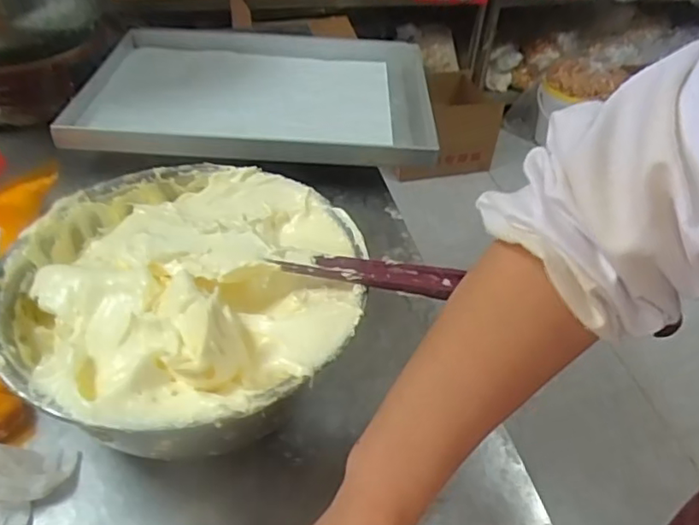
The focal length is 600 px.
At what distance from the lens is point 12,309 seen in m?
0.41

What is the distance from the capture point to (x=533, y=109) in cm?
198.5

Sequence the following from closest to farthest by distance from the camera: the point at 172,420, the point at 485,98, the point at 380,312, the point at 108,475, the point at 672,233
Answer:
the point at 672,233 < the point at 172,420 < the point at 108,475 < the point at 380,312 < the point at 485,98

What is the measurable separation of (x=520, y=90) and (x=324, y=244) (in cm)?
182.8

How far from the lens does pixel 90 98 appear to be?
2.306 feet

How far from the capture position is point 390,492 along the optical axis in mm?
325

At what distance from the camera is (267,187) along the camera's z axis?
0.52 metres

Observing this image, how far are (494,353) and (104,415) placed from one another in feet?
0.73

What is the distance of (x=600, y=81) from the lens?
1807mm

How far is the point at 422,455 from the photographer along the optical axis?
327mm

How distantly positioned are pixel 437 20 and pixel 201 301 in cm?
177.8

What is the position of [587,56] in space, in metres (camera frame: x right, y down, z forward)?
(0.758, -0.654, 1.903)

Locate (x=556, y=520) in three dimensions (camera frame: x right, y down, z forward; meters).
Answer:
(0.397, 0.493, 1.145)

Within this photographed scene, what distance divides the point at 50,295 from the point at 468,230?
153.9 centimetres

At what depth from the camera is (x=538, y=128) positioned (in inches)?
77.46

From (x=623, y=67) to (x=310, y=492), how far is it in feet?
5.99

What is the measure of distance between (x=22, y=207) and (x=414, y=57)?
581mm

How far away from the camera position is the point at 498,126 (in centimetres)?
196.0

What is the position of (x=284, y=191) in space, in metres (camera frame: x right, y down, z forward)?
(-0.056, -0.062, 0.521)

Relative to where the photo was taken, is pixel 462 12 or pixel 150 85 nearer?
pixel 150 85

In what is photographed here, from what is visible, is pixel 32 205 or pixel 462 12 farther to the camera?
pixel 462 12

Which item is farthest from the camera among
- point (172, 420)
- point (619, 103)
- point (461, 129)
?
point (461, 129)

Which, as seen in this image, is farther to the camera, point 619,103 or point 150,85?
point 150,85
